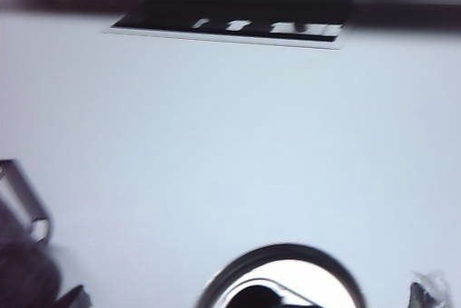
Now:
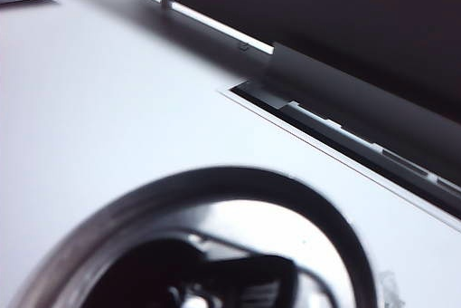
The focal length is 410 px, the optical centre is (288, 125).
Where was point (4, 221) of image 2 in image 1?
out of view
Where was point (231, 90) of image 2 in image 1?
[114, 26]
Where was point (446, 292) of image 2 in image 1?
[313, 89]
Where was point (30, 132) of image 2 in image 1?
out of view
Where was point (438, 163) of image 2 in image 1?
[303, 11]
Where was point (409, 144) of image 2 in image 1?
[277, 6]
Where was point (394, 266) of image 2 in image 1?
[270, 89]
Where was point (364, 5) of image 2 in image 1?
out of view
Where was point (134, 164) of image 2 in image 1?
[39, 106]
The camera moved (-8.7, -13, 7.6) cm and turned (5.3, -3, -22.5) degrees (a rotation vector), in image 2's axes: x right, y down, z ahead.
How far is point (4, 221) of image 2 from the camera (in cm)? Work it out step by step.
Same point in image 1: out of view, so can't triangulate
Estimated depth ≈ 37.5 cm
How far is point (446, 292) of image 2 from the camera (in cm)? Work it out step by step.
Same point in image 1: (313, 89)
Lens distortion: small
With the camera's turn undone = (313, 89) rotated by (-5.3, 3, 22.5) degrees = (339, 142)
Disparity in y = 142 - 292 = -150 px
Pixels from centre = 142 - 125 = 17 px
Depth = (focal length × move down - pixels from centre × move ahead) / disparity = (410 × (-13) - 17 × 7.6) / (-150) = (-5330 - 129.2) / (-150) = -5459.2 / (-150) = 36.4 cm
